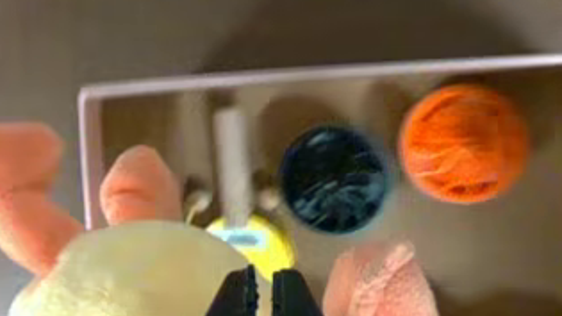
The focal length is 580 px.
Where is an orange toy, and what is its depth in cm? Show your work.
Pixel: (466, 141)
Opposite edges: (400, 143), (528, 143)
Size in the image = 528 - 400 = 128 px
True size: about 5.3 cm
Distance = focal length * true size / size in the image = 580 * 5.3 / 128 = 24.0 cm
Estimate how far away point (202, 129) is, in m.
0.30
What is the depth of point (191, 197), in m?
0.30
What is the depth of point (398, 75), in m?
0.28
